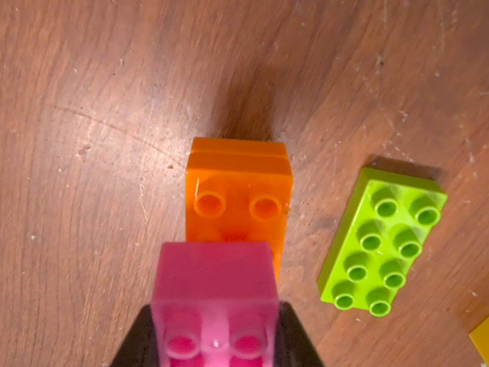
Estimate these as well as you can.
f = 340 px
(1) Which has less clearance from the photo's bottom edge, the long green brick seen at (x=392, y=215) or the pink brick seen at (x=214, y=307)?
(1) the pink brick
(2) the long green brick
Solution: (1) the pink brick
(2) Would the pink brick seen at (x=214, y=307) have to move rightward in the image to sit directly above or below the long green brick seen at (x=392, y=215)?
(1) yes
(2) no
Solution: (1) yes
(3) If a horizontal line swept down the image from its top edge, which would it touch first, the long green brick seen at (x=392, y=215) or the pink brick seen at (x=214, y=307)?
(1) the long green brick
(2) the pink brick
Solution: (1) the long green brick
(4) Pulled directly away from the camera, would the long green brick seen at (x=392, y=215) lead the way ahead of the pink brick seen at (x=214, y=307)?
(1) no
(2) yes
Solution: (2) yes
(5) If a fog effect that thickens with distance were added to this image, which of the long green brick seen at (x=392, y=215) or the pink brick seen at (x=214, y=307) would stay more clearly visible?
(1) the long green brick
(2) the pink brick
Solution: (2) the pink brick
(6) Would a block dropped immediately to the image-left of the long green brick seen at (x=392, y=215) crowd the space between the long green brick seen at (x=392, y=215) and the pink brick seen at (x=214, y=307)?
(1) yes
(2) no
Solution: (1) yes
